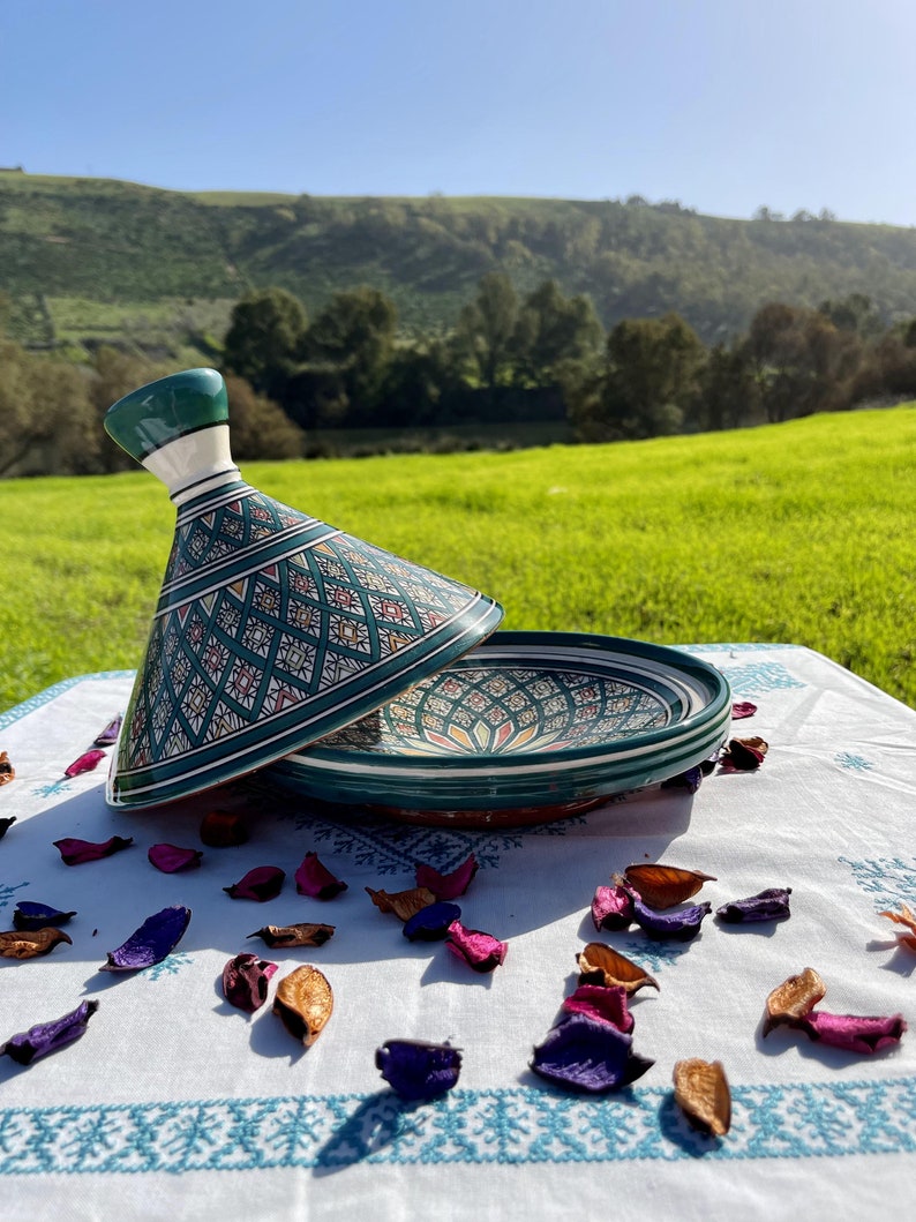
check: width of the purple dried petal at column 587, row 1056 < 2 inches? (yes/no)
Yes
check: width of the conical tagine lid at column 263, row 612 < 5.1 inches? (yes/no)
No
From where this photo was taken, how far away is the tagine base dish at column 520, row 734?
29.9 inches
